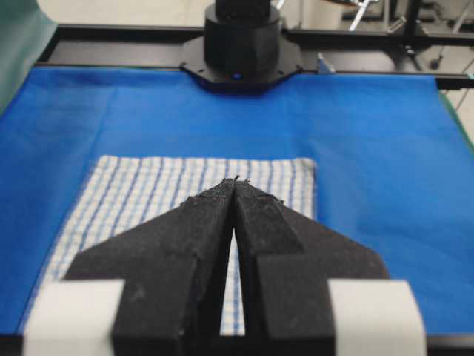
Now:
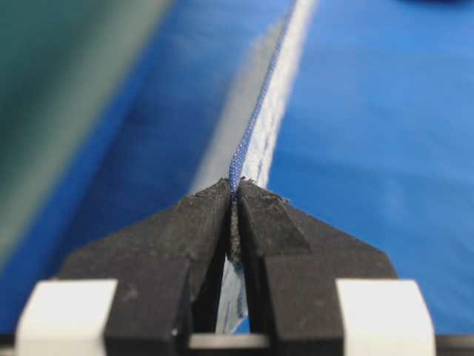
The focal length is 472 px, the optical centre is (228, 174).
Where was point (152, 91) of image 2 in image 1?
out of view
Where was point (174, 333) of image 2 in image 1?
on the gripper
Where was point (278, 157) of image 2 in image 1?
hidden
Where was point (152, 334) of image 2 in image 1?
on the gripper
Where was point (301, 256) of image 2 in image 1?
on the gripper
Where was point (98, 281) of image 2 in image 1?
on the gripper
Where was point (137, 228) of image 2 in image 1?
on the gripper
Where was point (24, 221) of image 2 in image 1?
out of view
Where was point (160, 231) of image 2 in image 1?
on the gripper
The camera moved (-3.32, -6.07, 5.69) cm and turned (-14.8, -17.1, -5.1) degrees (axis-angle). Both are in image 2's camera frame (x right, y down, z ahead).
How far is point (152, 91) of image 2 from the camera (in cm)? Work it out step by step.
Same point in image 1: out of view, so can't triangulate
Depth ≈ 53.9 cm
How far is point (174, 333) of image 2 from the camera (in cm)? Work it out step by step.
Same point in image 1: it moves with the camera, so can't triangulate
Depth ≈ 7.7 cm
